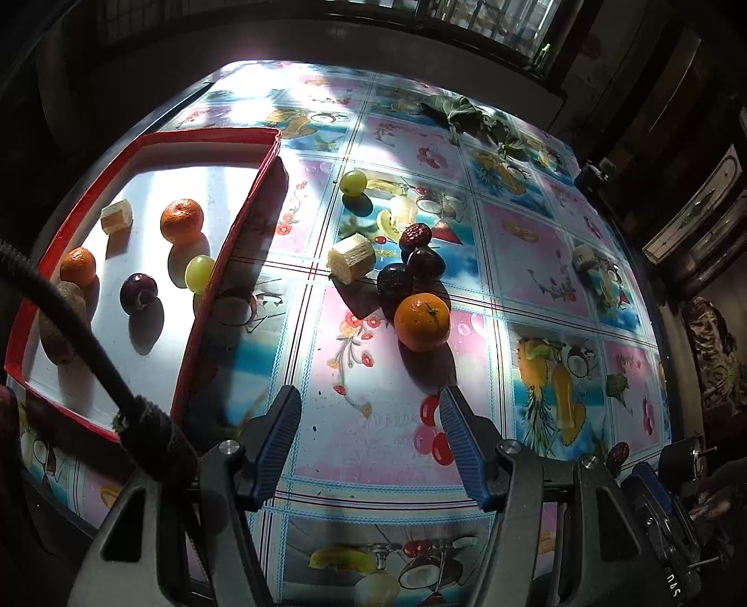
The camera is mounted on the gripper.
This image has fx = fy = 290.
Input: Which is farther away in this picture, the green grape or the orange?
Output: the green grape
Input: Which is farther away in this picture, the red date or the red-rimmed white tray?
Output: the red date
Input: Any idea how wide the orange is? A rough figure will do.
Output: about 34 mm
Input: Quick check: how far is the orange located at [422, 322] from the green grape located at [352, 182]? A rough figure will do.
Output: about 144 mm
